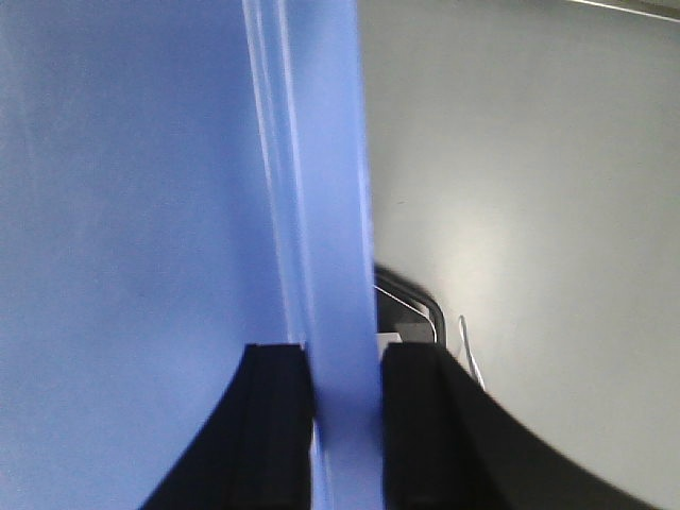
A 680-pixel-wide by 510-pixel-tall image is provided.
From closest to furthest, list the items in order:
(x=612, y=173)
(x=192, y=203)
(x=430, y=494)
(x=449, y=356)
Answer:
(x=430, y=494), (x=449, y=356), (x=192, y=203), (x=612, y=173)

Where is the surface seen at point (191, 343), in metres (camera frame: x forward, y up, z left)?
(0.184, -0.037, 0.051)

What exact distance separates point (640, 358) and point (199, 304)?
107.0 centimetres

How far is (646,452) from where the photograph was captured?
43.95 inches

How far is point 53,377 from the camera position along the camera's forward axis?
7.17 inches

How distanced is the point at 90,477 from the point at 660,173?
1065 millimetres

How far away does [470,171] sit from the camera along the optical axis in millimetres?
951

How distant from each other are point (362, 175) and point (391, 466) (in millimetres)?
59

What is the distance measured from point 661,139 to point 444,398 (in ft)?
3.575

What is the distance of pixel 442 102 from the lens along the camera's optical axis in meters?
0.923

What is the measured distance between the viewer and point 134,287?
17.9 centimetres

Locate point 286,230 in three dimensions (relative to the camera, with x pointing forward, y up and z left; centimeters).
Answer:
(18.4, 0.3, 1.8)

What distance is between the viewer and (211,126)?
17.0cm

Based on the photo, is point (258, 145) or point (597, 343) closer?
point (258, 145)

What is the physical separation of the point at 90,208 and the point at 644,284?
3.522 ft

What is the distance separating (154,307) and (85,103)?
69 millimetres

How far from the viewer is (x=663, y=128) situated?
3.274 ft

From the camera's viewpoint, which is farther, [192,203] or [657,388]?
[657,388]

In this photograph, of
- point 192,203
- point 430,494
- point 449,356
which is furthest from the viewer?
point 192,203

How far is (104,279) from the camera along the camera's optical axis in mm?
178

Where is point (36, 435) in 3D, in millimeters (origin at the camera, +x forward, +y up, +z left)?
(188, -70, 107)

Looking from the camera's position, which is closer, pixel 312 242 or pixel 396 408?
pixel 396 408

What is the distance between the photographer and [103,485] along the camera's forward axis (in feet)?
0.633
